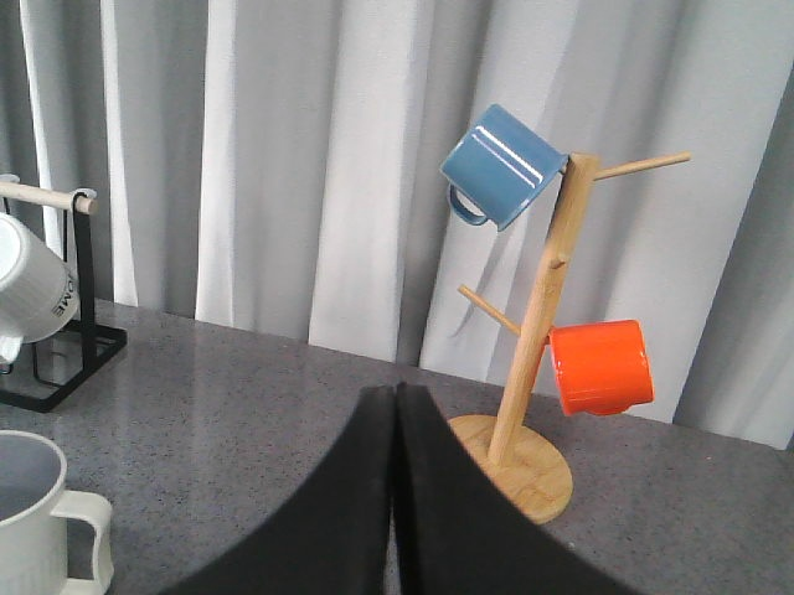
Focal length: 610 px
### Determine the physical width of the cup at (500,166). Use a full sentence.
Edge to edge, the cup at (500,166) spans 66 millimeters.

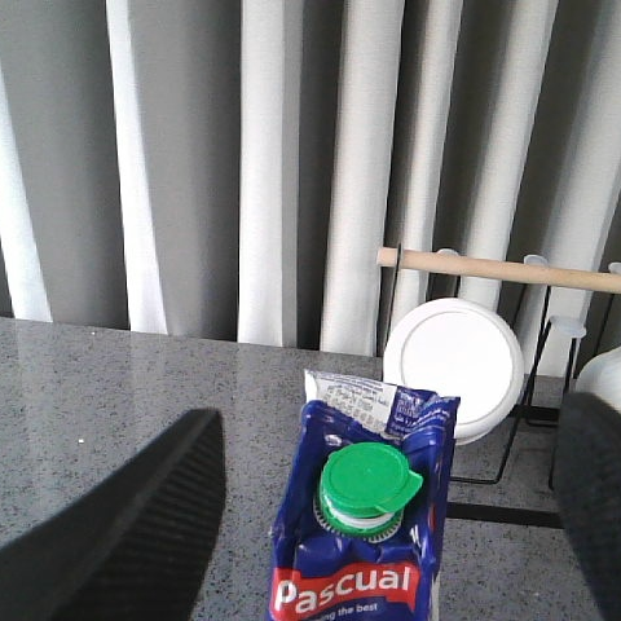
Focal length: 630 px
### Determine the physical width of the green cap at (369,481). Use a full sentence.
Edge to edge, the green cap at (369,481) spans 34 millimeters.

